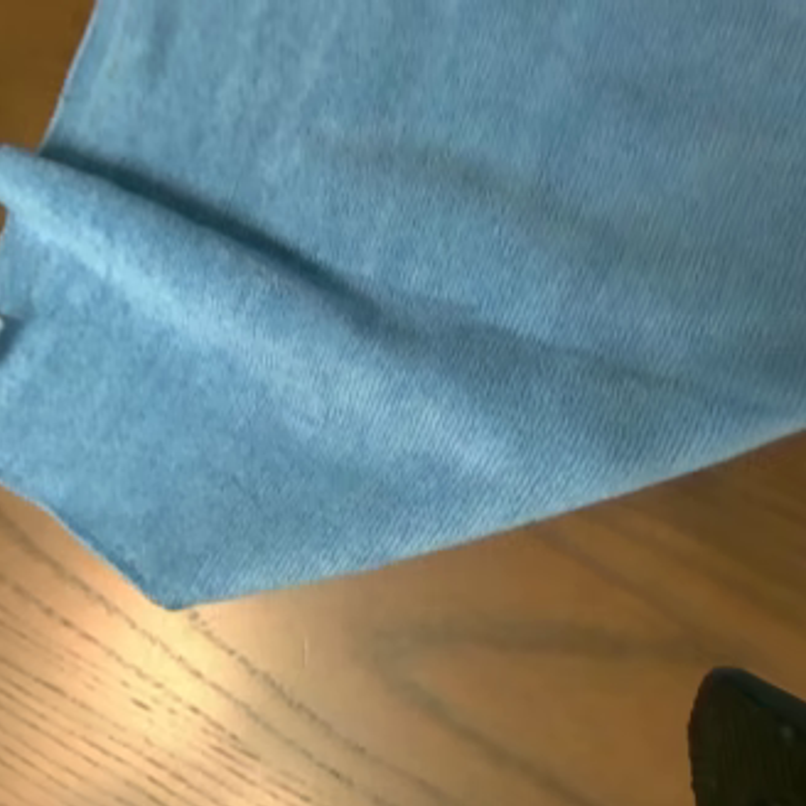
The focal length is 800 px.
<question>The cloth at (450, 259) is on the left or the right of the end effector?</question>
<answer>right</answer>
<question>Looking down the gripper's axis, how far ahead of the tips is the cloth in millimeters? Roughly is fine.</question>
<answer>approximately 177 millimeters</answer>
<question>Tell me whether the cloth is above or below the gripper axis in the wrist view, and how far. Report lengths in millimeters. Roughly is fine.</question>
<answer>up 19 millimeters</answer>
